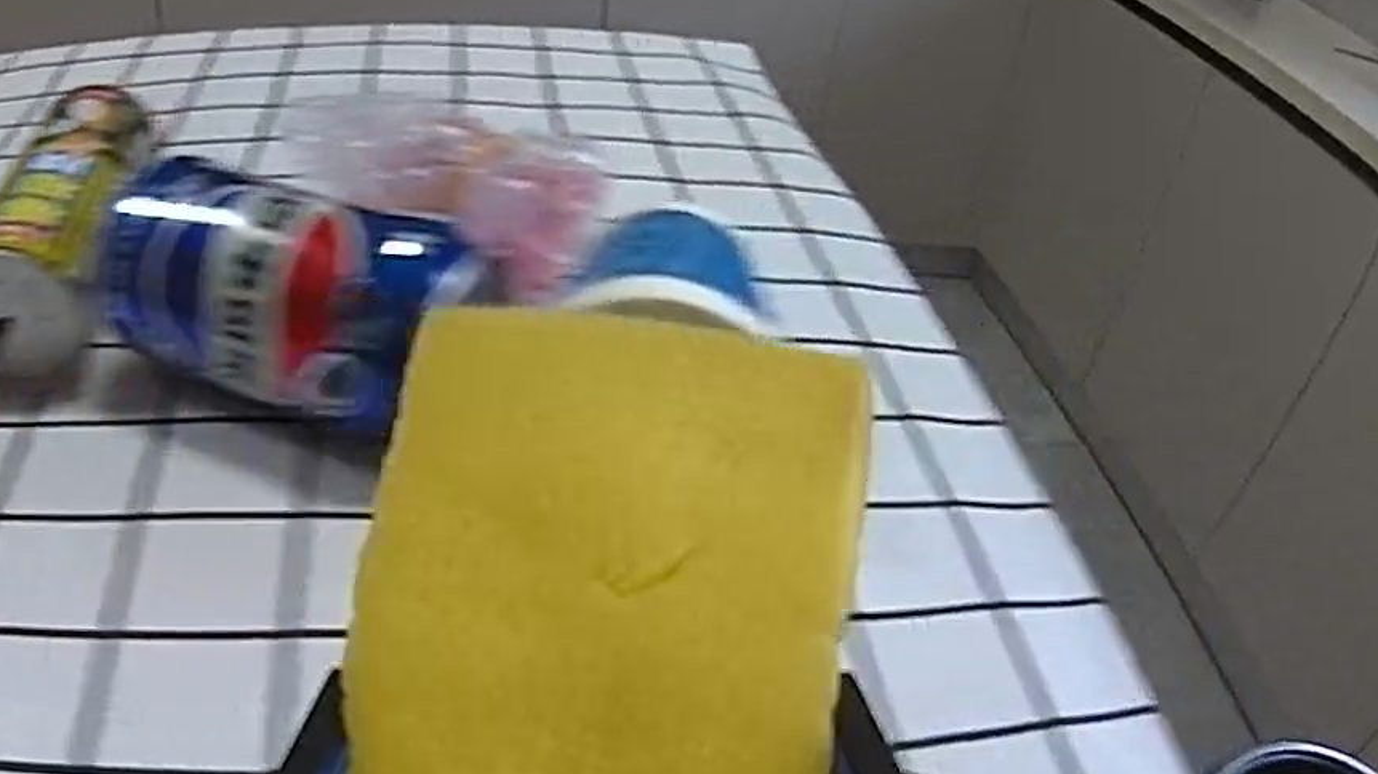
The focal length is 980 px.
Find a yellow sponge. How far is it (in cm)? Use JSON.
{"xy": [613, 715], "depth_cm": 9.7}
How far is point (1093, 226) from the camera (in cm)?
159.8
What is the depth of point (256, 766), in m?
0.197
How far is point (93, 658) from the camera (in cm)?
21.2
